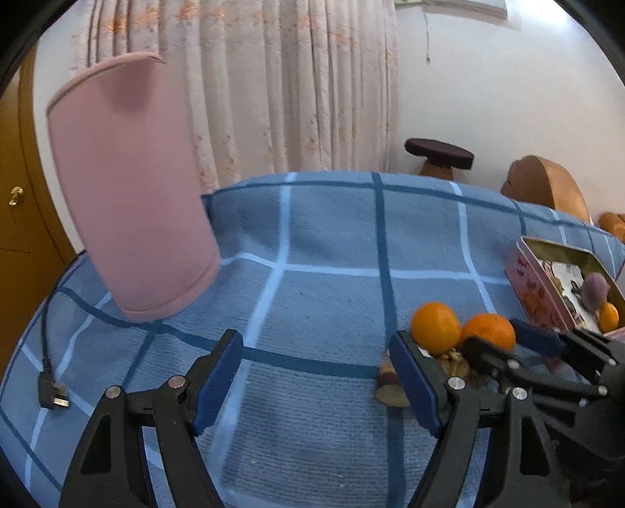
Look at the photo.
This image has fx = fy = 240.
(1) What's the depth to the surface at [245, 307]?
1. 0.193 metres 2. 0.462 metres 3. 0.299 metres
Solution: 1
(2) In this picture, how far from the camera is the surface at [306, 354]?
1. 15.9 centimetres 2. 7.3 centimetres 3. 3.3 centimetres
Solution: 1
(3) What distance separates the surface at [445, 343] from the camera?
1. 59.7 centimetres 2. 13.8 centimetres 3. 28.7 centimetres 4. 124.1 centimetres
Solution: 2
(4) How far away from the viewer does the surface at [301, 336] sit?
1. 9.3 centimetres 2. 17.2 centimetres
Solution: 2
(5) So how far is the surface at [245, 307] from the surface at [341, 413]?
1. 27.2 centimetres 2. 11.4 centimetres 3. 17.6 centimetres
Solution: 2
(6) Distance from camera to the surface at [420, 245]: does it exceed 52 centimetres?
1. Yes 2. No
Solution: 2
